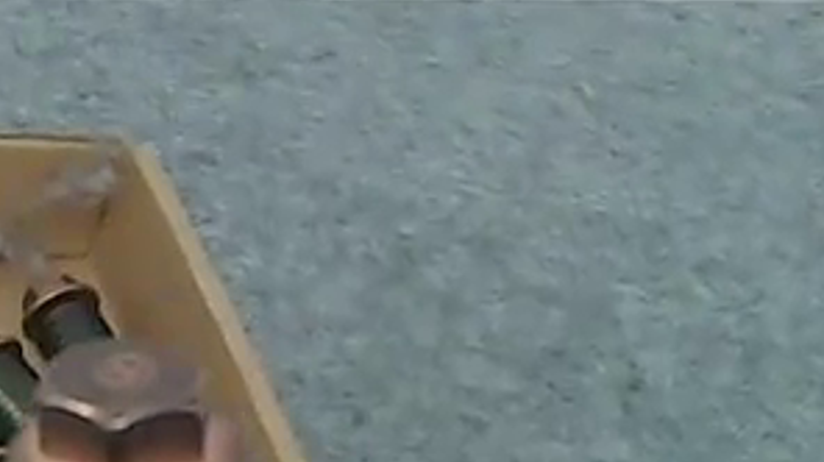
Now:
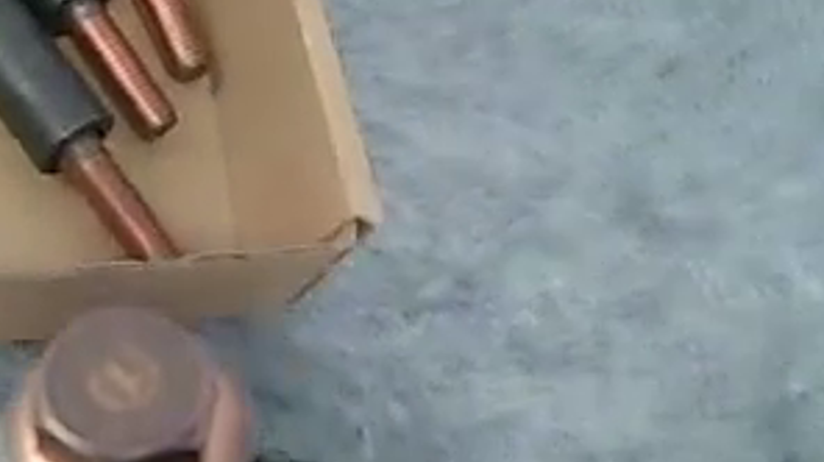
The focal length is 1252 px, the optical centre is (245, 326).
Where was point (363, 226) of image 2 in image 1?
out of view
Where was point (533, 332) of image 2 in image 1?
out of view
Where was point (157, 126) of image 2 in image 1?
out of view
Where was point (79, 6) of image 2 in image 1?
out of view
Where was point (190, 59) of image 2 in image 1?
out of view
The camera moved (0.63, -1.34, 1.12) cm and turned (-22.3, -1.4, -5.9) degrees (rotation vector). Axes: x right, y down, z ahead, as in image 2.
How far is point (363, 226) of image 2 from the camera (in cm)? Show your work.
Same point in image 1: out of view, so can't triangulate
Depth ≈ 23.4 cm
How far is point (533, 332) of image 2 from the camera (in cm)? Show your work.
Same point in image 1: out of view, so can't triangulate
Depth ≈ 27.5 cm
